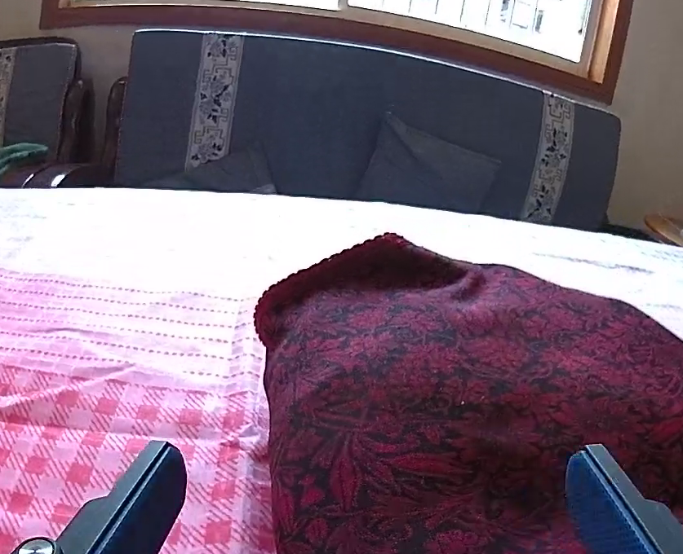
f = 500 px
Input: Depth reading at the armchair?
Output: 1.225 m
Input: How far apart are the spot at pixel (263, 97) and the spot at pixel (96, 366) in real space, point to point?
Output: 1.205 m
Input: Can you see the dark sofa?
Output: yes
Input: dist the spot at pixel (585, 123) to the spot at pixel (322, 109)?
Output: 0.860 m
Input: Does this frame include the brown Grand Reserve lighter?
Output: no
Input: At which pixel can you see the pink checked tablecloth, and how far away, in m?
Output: (4, 390), 0.262 m
